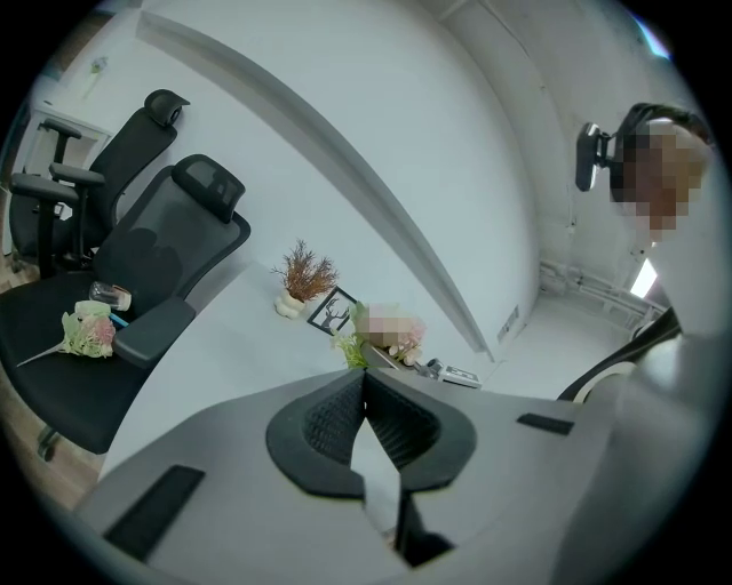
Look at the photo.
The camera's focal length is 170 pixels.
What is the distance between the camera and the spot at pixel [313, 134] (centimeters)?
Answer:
68.7 cm.
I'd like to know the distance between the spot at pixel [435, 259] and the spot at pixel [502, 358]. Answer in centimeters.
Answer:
259.9 cm.
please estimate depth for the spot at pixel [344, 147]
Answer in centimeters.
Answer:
70.2 cm.
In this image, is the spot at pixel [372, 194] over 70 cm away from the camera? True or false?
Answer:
True.
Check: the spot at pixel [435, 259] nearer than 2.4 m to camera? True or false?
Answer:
True.
